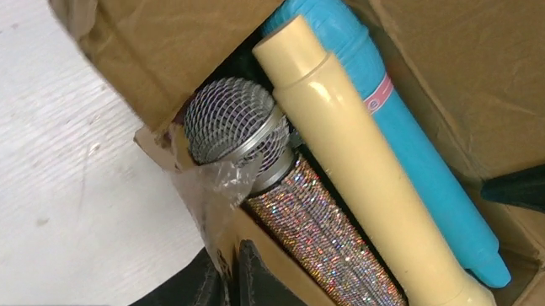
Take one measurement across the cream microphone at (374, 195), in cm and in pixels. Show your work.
Actual size ≈ 3.2 cm
Edge pixels: (351, 211), (405, 175)
Apparent size = √((405 − 351)² + (211 − 175)²) = 65 px
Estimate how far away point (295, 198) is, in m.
0.176
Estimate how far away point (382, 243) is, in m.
0.192
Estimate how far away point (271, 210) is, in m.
0.176
